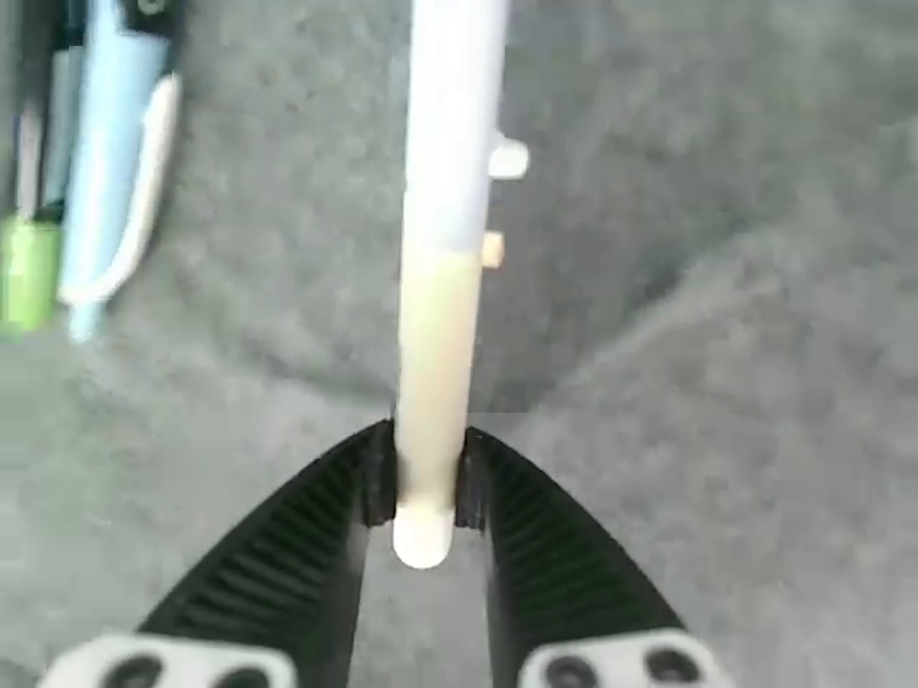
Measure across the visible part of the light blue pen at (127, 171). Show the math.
Actual size ~ 1.8 cm
Edges: (72, 165), (164, 176)
Apparent size = sqrt((164 - 72)**2 + (176 - 165)**2) = 93 px
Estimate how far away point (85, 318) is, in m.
0.142
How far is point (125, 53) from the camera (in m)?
0.109
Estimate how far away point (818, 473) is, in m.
0.157
